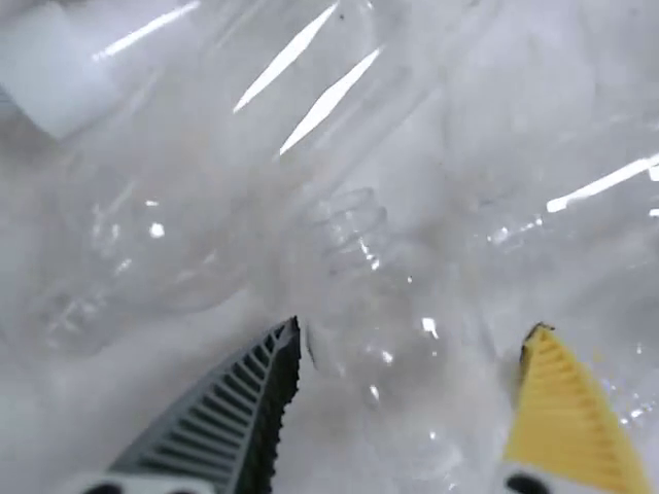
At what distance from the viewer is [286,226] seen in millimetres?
123

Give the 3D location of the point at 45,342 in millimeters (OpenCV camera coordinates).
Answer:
(-72, 26, 122)

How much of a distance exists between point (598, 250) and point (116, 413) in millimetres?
146

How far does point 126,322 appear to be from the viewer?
4.90 inches

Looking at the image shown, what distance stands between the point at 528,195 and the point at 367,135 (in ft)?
0.166

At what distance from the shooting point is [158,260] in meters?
0.118

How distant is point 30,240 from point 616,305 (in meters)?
0.165

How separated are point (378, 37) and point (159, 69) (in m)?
0.052

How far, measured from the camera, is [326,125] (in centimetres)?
11.6

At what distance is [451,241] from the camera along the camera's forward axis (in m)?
0.132

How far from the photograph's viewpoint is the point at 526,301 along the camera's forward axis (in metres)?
0.141

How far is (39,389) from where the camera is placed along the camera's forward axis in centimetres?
12.6

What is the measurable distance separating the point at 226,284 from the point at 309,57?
61mm

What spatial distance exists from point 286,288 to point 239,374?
0.104 feet

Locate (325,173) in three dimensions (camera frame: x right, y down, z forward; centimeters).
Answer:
(0.1, -1.8, 11.9)

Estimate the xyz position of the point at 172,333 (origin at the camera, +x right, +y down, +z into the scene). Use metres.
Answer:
(-0.041, 0.025, 0.129)

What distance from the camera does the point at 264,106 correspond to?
11.4 centimetres

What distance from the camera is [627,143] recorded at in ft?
0.413
